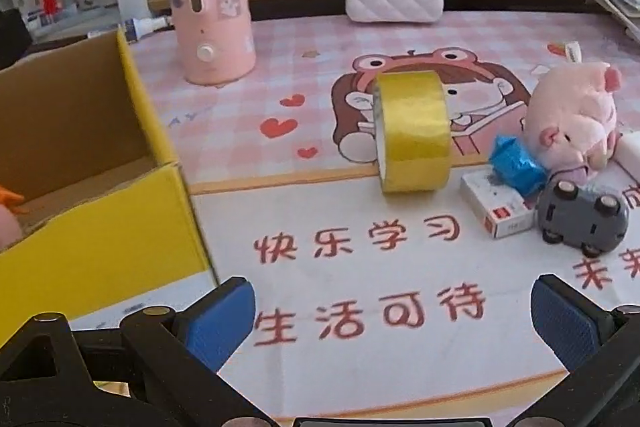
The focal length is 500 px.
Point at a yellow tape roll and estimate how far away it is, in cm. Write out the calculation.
Position in the image: (413, 133)
Edge pixels: (408, 72), (417, 191)
Apparent size = sqrt((417 - 408)^2 + (191 - 72)^2) = 119 px
Real size: about 7.9 cm
Distance from the camera = focal length * real size / apparent size = 500 * 7.9 / 119 = 33.2 cm
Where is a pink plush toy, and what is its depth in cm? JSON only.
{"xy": [569, 127], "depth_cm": 33.8}
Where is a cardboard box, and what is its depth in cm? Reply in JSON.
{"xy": [494, 203], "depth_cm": 32.8}
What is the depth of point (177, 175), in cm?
19.4
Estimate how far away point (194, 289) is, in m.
0.227
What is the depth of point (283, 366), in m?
0.243
